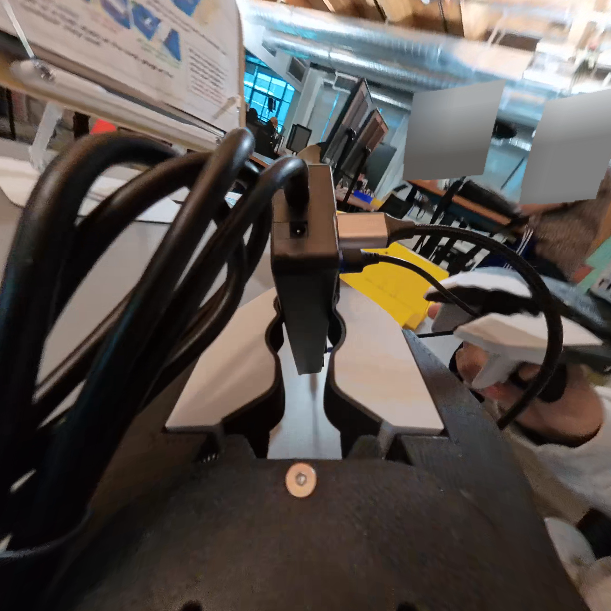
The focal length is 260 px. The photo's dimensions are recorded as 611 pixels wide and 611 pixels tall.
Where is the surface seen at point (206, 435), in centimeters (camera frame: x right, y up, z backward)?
(-2.4, -3.2, -6.2)

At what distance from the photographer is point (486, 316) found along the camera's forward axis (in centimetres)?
14.8

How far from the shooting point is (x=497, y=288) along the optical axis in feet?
0.592

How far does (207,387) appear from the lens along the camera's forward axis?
73 mm

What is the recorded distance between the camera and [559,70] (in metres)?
3.169

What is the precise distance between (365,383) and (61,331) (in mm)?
226

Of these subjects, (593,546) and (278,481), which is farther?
(593,546)

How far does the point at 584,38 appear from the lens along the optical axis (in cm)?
287.0

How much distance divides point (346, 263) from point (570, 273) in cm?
229.4

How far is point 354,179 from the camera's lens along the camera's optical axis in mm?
1473

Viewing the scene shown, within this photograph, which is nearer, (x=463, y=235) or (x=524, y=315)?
(x=463, y=235)

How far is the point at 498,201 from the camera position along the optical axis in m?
1.418

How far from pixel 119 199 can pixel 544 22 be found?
538.1 cm

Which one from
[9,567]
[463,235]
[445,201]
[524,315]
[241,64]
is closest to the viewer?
[9,567]

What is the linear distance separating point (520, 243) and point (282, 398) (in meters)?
2.064

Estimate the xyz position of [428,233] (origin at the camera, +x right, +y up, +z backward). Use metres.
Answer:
(0.056, 0.033, -0.118)

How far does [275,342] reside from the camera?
104 mm

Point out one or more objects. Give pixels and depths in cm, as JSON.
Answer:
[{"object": "black USB hub", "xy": [304, 271], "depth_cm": 7.7}]
